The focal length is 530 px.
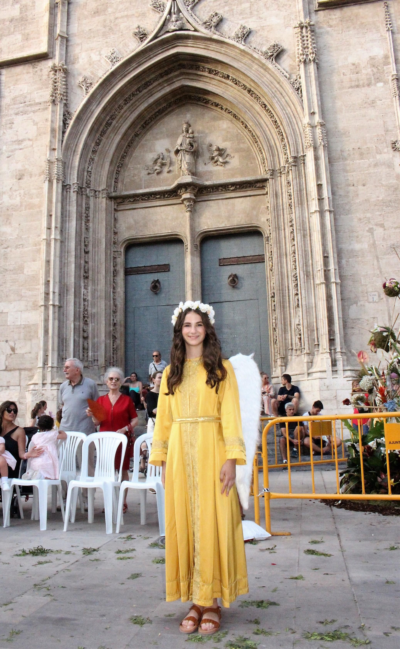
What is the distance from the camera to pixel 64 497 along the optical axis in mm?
6875

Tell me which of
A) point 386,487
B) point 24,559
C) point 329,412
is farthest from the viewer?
point 329,412

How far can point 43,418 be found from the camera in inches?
225

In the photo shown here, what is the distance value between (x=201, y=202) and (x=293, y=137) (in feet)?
9.51

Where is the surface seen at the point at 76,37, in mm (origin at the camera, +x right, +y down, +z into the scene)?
(-3264, -7540, 13836)

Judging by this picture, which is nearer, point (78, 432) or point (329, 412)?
point (78, 432)

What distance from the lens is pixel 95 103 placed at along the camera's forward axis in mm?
13445

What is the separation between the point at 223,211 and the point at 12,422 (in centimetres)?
916

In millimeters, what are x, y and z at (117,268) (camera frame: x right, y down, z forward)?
(-2199, -1493, 13953)

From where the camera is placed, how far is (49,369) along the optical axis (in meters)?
12.1

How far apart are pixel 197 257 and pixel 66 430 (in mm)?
8081

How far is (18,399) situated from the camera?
40.9 feet

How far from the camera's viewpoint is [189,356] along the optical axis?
303 cm

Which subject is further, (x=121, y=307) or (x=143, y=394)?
(x=121, y=307)

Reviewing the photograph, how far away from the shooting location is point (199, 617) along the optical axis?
8.81ft

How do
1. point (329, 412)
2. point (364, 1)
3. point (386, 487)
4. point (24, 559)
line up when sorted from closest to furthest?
point (24, 559) → point (386, 487) → point (329, 412) → point (364, 1)

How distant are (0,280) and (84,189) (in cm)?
312

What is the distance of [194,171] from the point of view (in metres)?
14.0

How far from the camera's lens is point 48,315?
40.5ft

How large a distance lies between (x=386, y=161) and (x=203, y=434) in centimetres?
1105

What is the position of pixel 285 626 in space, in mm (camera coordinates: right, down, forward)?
(424, 1495, 2607)

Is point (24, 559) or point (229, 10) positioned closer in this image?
point (24, 559)

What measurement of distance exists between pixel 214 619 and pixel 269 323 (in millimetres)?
10692
